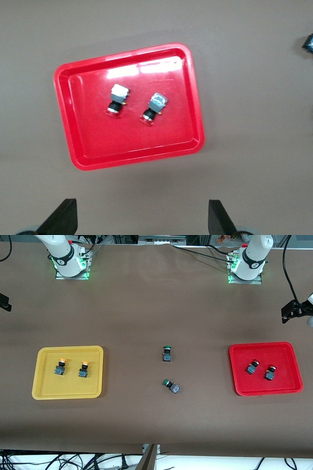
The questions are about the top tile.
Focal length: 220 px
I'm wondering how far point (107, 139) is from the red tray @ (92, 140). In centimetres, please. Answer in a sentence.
In the real scene, the red tray @ (92, 140) and point (107, 139) are separated by 3.8 cm, point to point.
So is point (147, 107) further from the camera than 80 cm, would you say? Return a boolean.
False
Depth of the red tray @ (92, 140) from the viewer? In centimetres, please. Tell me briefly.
The scene depth at the red tray @ (92, 140) is 56.8 cm.
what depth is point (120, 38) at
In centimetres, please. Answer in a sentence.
Relative to the camera, point (120, 38) sits at a depth of 54.3 cm.
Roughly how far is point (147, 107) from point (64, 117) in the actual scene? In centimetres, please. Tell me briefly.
Going straight from point (147, 107) to point (64, 117) covers 20.1 cm.
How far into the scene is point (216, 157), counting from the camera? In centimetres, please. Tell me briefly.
The range from the camera to point (216, 157) is 55.9 cm.
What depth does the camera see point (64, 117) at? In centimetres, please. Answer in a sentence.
The estimated depth of point (64, 117) from the camera is 53.9 cm.
